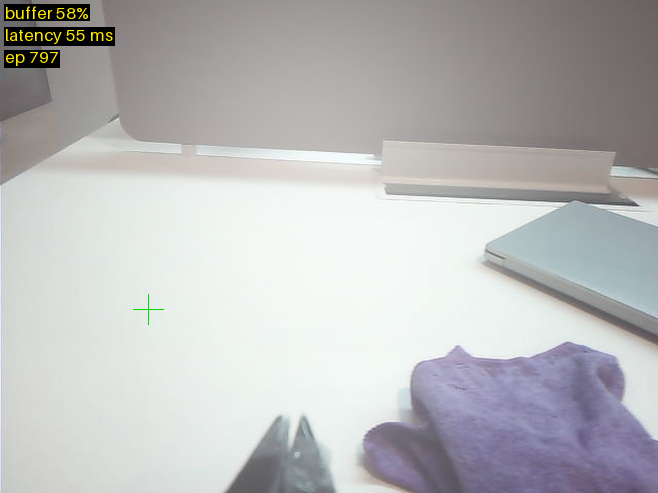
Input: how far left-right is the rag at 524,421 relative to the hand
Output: Best guess: 12 centimeters to the right.
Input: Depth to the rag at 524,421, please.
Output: Around 27 centimeters.
